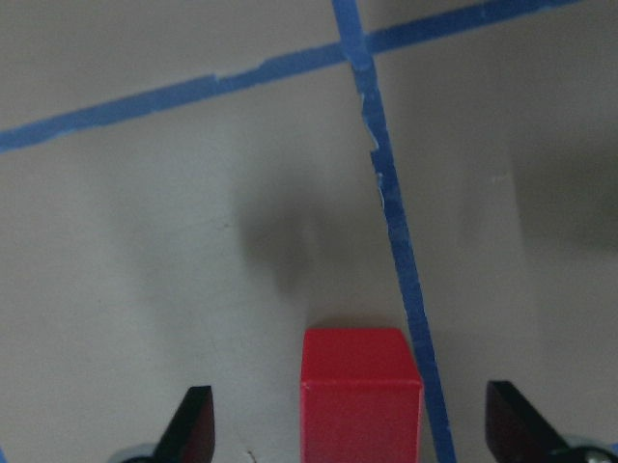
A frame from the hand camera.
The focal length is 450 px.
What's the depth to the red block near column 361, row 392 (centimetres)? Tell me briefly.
Close to 18.2 cm.
